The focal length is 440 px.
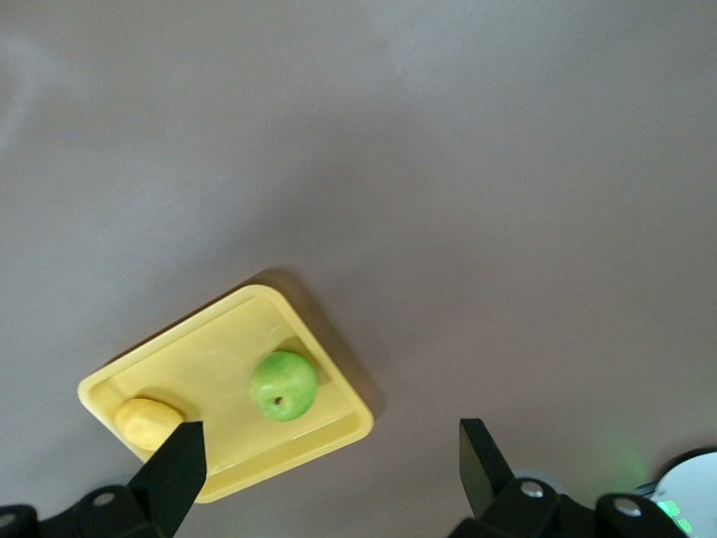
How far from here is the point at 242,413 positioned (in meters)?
0.608

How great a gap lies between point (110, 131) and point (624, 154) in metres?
0.540

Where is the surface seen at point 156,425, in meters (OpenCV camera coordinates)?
(-0.272, 0.205, 0.571)

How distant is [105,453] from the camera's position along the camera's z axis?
0.657 meters

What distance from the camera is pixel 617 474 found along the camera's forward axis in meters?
0.630

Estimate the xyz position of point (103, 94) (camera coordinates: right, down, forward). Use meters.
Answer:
(-0.266, -0.182, 0.443)

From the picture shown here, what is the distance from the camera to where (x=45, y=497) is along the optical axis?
706mm

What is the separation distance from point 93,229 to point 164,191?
0.105 m

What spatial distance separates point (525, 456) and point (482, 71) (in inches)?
20.46

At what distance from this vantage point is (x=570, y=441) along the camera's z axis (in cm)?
60.6

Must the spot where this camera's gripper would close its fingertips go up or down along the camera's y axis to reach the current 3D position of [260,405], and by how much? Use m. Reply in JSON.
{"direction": "down", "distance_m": 0.100}

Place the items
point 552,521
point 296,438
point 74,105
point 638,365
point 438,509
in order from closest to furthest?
point 552,521
point 74,105
point 638,365
point 296,438
point 438,509

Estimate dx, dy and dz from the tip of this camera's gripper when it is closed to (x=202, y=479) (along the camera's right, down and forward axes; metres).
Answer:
(-0.043, 0.010, -0.019)

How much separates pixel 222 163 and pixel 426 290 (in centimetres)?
27.2

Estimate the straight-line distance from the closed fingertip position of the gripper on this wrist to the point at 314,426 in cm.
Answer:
48.0

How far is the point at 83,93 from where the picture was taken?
1.454 feet

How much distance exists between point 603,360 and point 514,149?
0.300m

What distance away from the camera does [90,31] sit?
419 mm

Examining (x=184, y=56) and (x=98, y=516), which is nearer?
(x=98, y=516)

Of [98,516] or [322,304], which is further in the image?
[322,304]

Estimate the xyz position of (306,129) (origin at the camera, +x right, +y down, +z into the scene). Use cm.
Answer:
(-5.7, -14.6, 44.8)

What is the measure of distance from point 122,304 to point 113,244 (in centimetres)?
8.1

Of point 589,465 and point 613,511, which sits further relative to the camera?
point 589,465

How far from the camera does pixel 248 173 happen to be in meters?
0.470

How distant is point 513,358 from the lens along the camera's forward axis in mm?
553

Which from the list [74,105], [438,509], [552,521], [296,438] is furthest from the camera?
[438,509]

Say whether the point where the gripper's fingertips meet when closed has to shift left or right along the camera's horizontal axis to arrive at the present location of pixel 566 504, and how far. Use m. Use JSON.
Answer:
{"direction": "right", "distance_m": 0.060}
